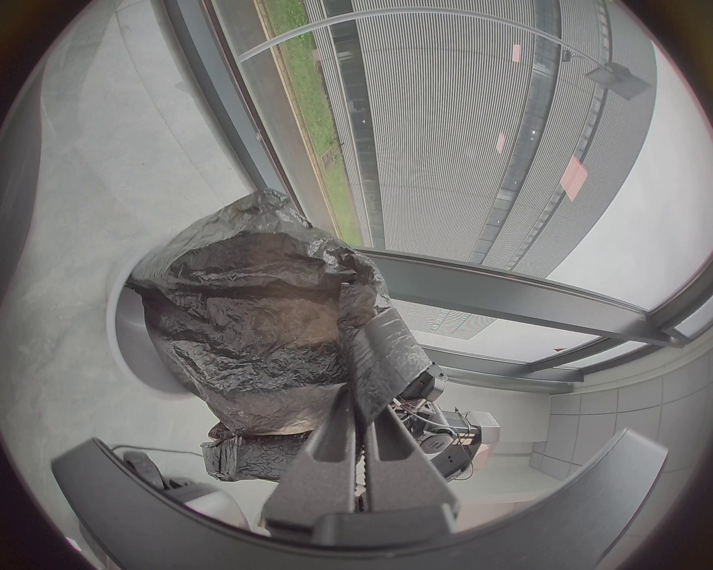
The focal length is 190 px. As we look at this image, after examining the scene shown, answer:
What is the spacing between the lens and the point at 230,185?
1.355 ft

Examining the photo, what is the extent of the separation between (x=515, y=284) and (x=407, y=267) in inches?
16.91

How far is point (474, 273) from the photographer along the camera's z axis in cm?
66.4

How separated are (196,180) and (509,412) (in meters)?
3.142

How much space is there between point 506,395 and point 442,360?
111.1cm

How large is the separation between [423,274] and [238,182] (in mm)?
672

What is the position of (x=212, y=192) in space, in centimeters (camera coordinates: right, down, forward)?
(-35.1, -22.8, 37.4)

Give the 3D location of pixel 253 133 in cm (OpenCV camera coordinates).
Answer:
(-26.6, -39.6, 38.0)

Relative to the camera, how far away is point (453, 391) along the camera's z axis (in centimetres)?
198.5

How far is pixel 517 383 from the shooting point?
1.790m

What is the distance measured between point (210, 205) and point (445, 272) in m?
0.768

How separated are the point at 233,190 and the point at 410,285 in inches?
25.08

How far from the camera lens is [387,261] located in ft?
2.453

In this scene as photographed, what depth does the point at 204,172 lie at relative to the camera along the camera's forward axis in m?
0.334

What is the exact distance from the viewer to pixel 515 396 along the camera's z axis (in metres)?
1.800

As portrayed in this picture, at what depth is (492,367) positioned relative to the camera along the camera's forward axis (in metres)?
1.819

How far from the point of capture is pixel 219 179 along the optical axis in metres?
0.379

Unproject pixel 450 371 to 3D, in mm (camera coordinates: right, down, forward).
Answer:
(1089, 993, 2008)
